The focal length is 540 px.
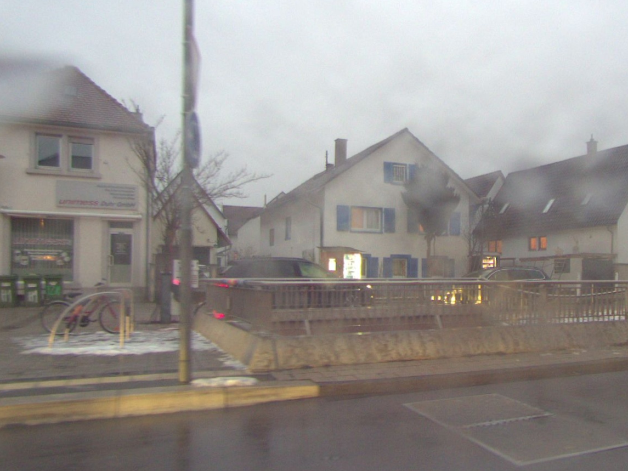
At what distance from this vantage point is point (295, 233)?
28975 millimetres

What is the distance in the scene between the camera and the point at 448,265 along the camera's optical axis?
26945 millimetres

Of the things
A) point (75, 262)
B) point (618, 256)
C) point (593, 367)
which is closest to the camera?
point (593, 367)

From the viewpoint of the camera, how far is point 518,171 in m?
42.8

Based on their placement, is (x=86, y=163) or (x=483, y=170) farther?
(x=483, y=170)

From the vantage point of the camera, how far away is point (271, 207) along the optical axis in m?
33.8

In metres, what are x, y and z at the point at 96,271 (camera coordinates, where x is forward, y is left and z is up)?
(21.06, 8.04, -1.30)

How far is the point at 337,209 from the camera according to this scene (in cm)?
2525

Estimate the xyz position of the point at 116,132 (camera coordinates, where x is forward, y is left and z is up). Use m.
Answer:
(21.57, 7.40, 3.73)

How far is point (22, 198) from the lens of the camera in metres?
20.5

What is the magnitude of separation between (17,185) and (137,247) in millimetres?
4415

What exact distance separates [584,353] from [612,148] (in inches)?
1247

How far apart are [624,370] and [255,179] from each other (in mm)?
9219

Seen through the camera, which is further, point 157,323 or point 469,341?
point 157,323

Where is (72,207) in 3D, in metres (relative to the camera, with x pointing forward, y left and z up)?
(20.91, 8.77, 0.95)

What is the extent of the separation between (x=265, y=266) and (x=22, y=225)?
11007 millimetres

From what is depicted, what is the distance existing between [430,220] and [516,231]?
651 inches

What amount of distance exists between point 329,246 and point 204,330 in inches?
614

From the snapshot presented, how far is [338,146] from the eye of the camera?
30.9 m

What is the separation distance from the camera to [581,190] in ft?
111

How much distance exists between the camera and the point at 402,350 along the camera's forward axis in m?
7.15

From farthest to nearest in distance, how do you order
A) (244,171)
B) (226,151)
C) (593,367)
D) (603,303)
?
1. (226,151)
2. (244,171)
3. (603,303)
4. (593,367)

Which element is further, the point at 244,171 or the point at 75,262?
the point at 75,262
